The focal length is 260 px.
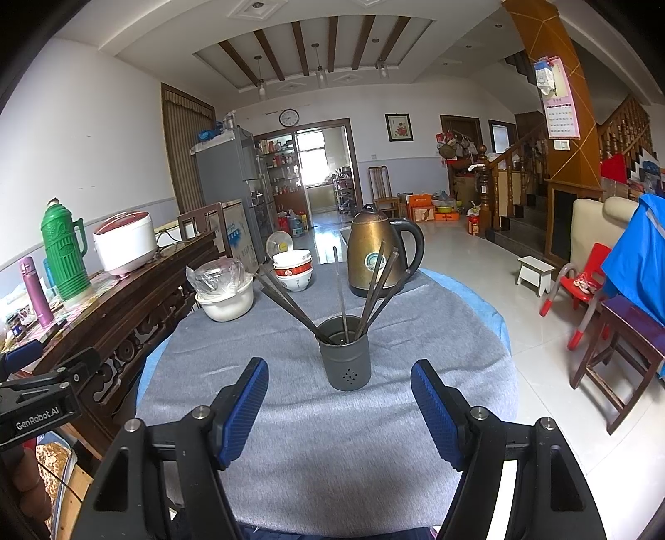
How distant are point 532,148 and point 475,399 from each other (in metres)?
3.770

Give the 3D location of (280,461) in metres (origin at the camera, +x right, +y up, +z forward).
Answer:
(-0.077, -0.229, 0.288)

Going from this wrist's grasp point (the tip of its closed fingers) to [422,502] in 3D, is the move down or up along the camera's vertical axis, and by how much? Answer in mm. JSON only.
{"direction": "down", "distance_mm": 202}

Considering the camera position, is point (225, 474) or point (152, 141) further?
point (152, 141)

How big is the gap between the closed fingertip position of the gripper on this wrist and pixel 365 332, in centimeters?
24.3

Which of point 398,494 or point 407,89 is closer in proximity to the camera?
point 398,494

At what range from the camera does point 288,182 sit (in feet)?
14.477

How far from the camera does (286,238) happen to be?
2.827 metres

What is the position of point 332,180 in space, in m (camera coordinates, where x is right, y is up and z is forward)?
(-0.082, 2.223, 4.677)

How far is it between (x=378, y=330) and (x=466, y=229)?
3.490 metres

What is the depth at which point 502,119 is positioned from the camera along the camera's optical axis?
3.760 m

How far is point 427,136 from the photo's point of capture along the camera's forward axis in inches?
159.92

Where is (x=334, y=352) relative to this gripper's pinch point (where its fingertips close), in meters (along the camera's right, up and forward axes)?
(-0.004, -0.048, 0.233)

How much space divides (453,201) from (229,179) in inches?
145.97

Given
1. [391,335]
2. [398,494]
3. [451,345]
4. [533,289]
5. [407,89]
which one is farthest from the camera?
[407,89]

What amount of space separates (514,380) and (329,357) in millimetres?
313

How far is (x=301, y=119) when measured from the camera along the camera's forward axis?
3.866 metres

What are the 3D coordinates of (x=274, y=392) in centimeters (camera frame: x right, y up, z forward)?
(-10.8, -17.5, 41.7)

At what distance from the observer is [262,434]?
0.333 meters

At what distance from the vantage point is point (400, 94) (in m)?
3.673

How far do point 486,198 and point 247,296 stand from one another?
3221 mm

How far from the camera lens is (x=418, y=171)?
4.364 m

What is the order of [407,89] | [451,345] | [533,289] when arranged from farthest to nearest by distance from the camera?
[407,89] → [533,289] → [451,345]

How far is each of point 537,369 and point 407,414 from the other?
1115 mm

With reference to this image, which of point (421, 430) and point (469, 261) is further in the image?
point (469, 261)

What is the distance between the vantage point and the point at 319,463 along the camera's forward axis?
0.281 m

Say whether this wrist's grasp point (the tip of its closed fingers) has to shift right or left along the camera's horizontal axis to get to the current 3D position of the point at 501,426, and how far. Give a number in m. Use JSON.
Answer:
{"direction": "right", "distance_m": 0.055}
